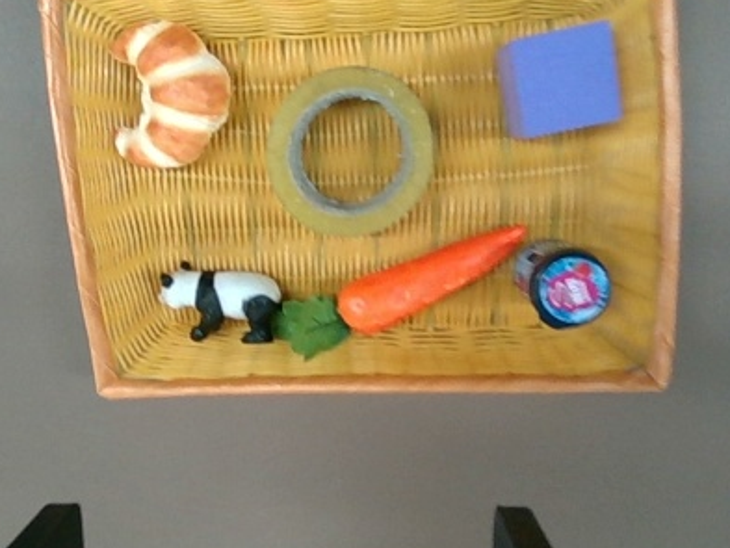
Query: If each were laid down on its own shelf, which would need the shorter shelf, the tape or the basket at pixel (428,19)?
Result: The tape
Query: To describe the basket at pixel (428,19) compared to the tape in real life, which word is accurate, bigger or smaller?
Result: Bigger
